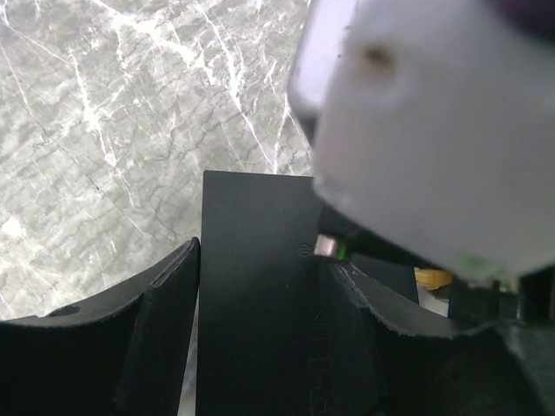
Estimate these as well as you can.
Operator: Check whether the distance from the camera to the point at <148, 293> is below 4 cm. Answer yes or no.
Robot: No.
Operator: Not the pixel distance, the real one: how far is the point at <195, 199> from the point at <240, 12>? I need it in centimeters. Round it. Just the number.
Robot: 13
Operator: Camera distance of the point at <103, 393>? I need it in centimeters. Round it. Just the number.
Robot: 7
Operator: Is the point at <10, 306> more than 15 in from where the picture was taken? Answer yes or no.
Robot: No.
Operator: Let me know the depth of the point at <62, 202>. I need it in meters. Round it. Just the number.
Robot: 0.17
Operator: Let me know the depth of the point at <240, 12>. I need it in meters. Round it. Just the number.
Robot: 0.22
